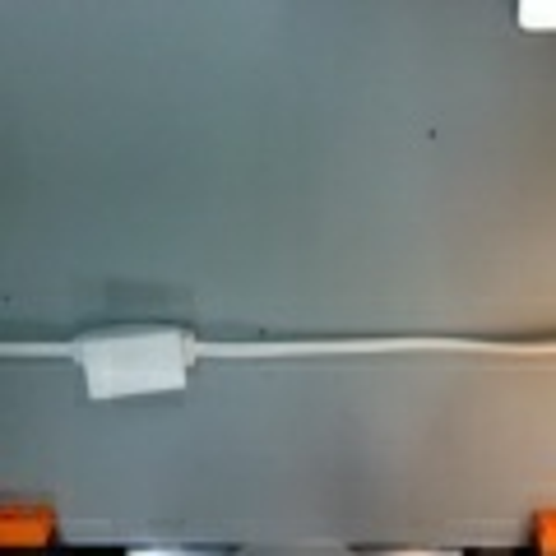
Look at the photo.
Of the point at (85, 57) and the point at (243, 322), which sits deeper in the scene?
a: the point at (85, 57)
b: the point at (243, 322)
b
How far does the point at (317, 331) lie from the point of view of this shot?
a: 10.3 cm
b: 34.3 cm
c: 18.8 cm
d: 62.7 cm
b
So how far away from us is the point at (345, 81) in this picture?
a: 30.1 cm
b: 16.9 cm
a
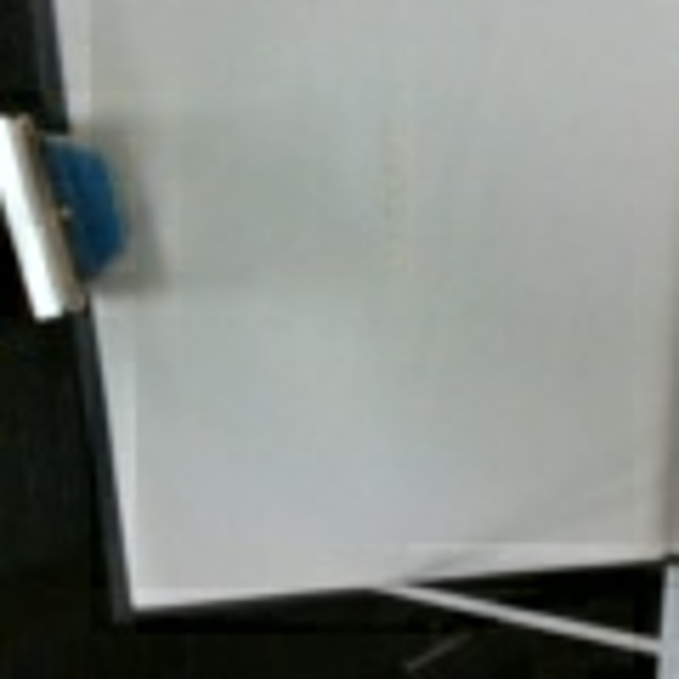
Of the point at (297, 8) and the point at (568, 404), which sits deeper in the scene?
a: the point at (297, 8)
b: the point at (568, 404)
b
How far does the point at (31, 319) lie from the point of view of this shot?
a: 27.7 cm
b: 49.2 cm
a
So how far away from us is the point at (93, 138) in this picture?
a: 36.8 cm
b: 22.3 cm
b
